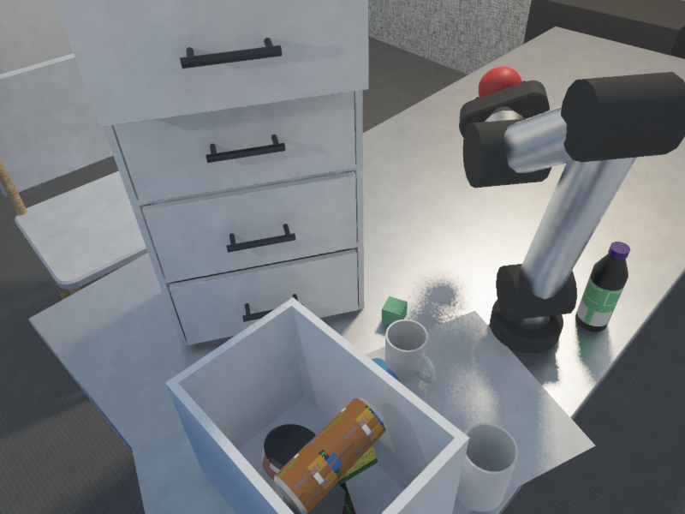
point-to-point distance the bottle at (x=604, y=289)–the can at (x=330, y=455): 0.57 meters
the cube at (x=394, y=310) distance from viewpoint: 0.99 meters
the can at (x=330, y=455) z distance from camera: 0.61 meters
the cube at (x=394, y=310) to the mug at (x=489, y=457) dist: 0.30 meters
